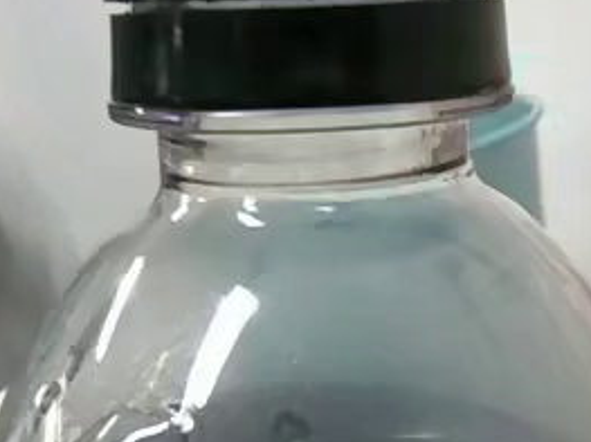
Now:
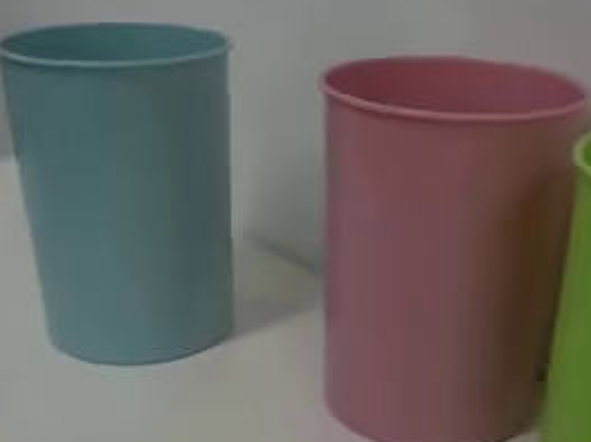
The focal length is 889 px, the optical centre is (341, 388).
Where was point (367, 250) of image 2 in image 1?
out of view
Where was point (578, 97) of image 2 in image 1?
out of view
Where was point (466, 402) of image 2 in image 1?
out of view
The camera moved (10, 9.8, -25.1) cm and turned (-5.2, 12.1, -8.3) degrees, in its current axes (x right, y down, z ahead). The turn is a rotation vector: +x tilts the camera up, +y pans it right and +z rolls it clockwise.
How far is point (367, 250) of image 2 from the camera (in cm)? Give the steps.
Match in image 1: out of view, so can't triangulate
Depth by eye ≈ 52.8 cm
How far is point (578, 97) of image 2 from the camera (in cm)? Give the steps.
Match in image 1: out of view, so can't triangulate
Depth by eye ≈ 54.5 cm
